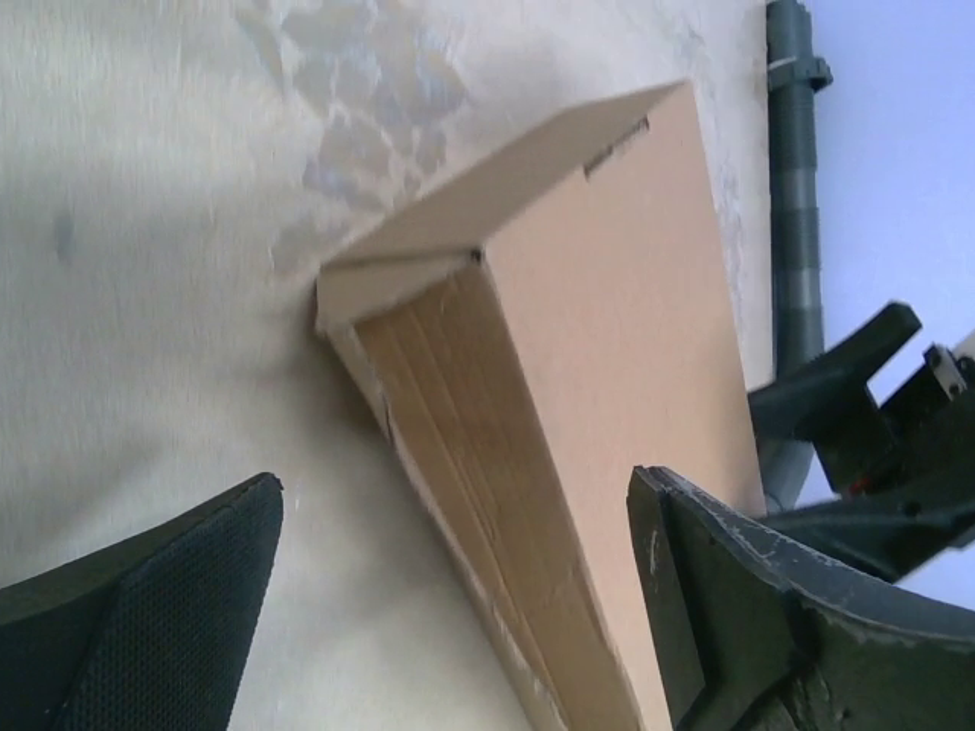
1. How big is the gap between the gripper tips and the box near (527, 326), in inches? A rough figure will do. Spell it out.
Two inches
